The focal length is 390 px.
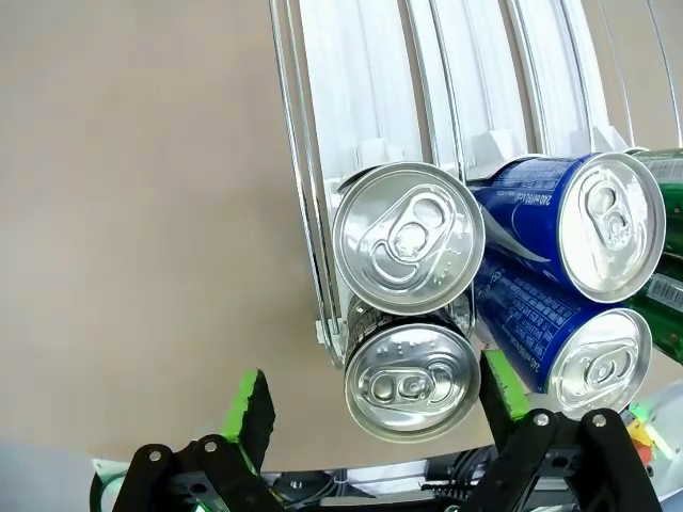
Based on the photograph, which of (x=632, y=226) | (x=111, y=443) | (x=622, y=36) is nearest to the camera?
(x=632, y=226)

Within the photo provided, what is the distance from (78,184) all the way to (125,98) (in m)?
0.076

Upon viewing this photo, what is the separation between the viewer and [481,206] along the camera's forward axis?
0.181 meters

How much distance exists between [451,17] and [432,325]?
0.208m

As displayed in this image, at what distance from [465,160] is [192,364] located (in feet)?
0.800

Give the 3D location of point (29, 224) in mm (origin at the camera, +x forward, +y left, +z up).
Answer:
(258, 270, 32)

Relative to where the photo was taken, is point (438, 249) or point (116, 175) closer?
point (438, 249)

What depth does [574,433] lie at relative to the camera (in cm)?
8.5

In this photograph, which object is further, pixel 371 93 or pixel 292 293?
pixel 292 293

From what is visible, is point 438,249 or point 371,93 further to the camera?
point 371,93

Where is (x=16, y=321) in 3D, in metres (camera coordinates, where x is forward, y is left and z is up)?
(0.276, 0.312, -0.058)

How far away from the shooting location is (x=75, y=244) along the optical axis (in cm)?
25.9

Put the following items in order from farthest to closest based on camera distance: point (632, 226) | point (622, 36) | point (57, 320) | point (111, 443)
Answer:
point (111, 443), point (57, 320), point (622, 36), point (632, 226)

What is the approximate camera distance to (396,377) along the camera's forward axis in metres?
0.135

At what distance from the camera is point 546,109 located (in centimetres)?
22.5

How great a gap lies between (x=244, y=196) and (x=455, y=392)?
0.180m

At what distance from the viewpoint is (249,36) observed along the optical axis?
22.8cm

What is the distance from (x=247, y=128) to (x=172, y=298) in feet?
0.433

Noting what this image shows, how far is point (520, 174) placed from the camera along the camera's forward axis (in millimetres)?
149

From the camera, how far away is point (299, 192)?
244 millimetres

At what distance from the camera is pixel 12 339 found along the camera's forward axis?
0.920 ft

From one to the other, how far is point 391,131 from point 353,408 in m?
0.167

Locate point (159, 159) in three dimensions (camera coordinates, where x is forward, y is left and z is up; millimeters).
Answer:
(246, 127, 71)
